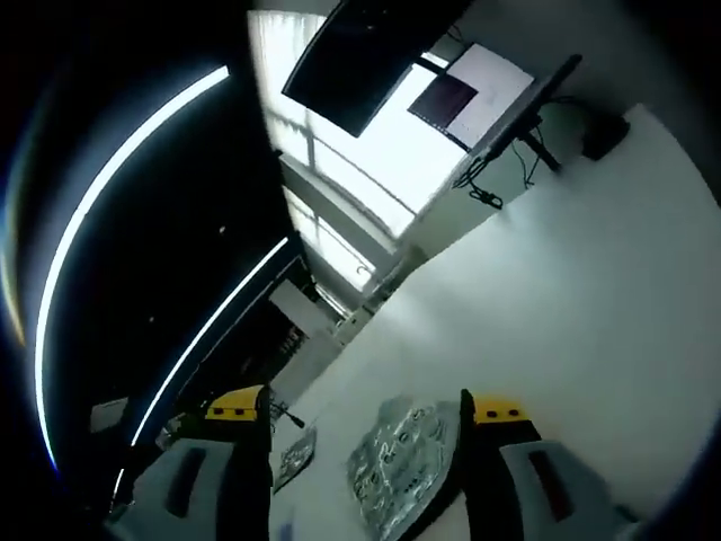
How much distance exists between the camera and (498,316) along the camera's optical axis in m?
0.22

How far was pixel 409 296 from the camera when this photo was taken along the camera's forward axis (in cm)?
71.7

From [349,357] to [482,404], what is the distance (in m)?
0.71

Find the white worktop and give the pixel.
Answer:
(586,327)

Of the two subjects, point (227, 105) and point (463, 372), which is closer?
point (463, 372)

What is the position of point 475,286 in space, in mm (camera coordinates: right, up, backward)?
(151, -13, -336)

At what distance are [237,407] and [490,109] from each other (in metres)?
0.77

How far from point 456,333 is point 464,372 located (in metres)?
0.08

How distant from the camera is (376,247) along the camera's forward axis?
237.5cm

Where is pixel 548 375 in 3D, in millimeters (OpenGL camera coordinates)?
(109, -62, -112)

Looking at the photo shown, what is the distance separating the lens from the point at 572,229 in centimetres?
18.9

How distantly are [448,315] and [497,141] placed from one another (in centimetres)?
30.6

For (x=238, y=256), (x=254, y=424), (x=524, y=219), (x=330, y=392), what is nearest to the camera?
(x=254, y=424)

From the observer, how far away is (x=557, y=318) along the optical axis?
0.14 m

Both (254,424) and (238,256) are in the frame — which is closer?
(254,424)

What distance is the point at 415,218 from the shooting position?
1.77 m

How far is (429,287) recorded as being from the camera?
1.907 ft

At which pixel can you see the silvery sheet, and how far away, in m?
(403, 464), 0.147 m

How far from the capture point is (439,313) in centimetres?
37.7
